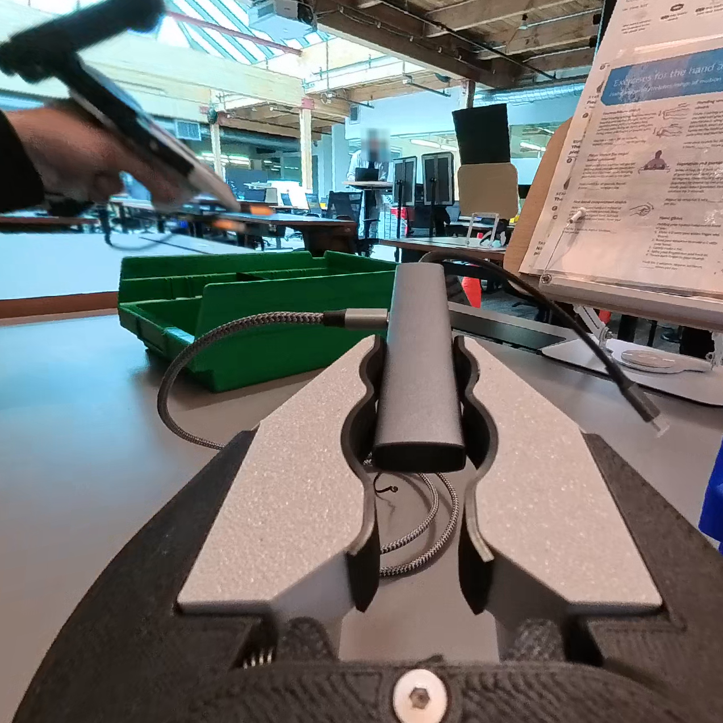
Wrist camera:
Depth estimate for the point at (487, 553), please. Answer in centimeters.
6.7 centimetres.
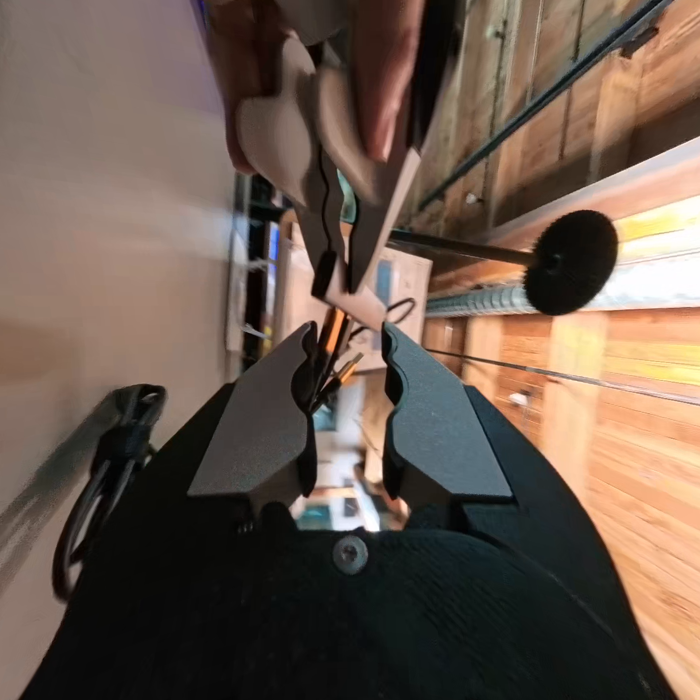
Depth estimate for the point at (47, 11), please. Answer in centimeters.
12.5 centimetres.
